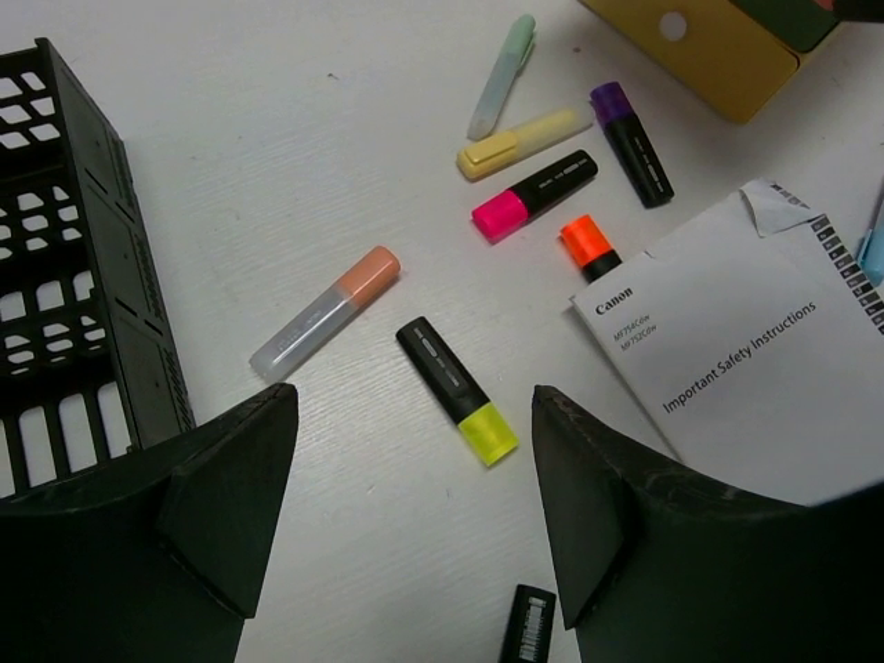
Relative to the gripper, the blue marker seen at <870, 256> is on the right.
Looking down the gripper's axis, the fingertips are behind the blue marker seen at <870, 256> by 8.5 inches.
